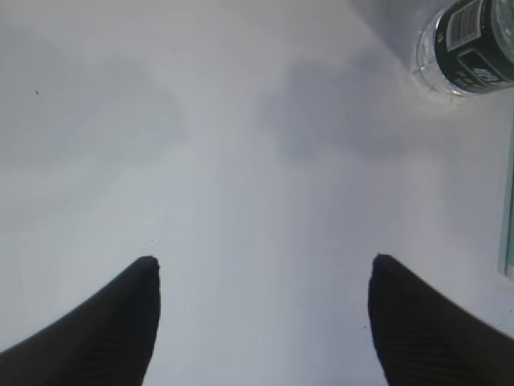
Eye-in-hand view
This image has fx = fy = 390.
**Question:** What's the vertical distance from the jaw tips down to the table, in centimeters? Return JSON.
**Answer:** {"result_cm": 14.6}

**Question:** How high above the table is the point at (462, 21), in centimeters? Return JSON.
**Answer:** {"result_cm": 5.9}

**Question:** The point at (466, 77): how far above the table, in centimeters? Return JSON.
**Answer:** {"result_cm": 4.5}

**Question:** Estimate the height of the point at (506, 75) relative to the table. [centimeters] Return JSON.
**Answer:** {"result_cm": 6.9}

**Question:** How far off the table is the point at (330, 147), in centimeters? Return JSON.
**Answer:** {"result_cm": 0.0}

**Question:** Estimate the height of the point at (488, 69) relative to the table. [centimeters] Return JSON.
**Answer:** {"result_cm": 6.4}

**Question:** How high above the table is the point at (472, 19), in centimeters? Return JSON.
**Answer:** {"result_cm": 6.8}

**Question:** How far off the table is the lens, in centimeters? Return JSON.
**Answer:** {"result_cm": 26.4}

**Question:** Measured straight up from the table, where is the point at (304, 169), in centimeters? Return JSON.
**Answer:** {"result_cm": 0.0}

